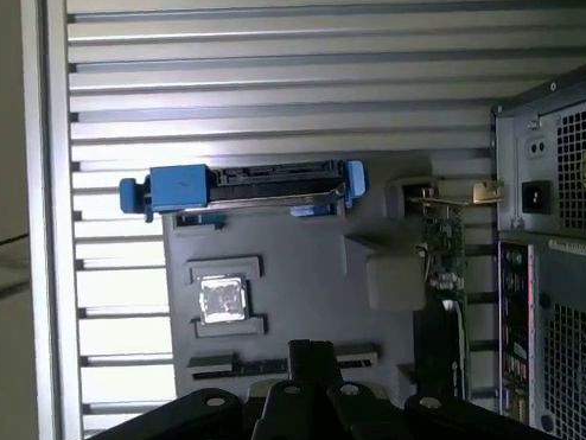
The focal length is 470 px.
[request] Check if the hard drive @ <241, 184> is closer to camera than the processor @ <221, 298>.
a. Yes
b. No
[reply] a.
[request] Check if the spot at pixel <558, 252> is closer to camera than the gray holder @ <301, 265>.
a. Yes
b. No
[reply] a.
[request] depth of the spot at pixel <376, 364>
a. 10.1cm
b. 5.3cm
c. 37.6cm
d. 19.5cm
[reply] c.
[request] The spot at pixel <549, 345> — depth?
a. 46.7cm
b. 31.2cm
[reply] b.
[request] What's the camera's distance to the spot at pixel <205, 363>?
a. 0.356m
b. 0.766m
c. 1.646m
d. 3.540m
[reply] a.
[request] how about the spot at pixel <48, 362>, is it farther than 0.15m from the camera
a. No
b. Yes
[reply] b.
